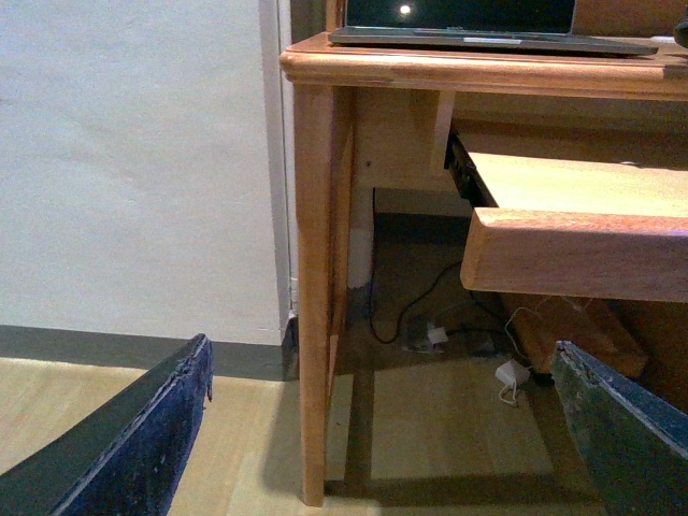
more remote of the surface at (319, 286) and the white wall seen at (129, 162) ... white wall seen at (129, 162)
